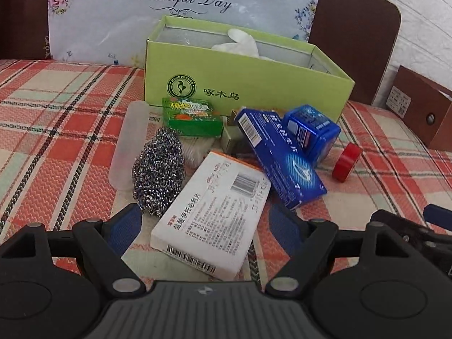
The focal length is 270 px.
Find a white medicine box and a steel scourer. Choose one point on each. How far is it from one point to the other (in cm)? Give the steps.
White medicine box: pixel (212, 219), depth ~ 19.0 cm
Steel scourer: pixel (158, 172), depth ~ 20.3 cm
Gap across the image ~ 5.3 cm
Depth gap = 20.3 - 19.0 = 1.3 cm
Total distance = sqrt(gap across the image**2 + depth gap**2) = sqrt(5.3**2 + 1.3**2) = 5.5 cm
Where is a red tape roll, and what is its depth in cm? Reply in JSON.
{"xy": [347, 163], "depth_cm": 26.6}
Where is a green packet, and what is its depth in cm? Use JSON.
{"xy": [192, 116], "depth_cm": 28.1}
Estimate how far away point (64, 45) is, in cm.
42.6
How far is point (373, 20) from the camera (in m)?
0.412
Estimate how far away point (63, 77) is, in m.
0.369
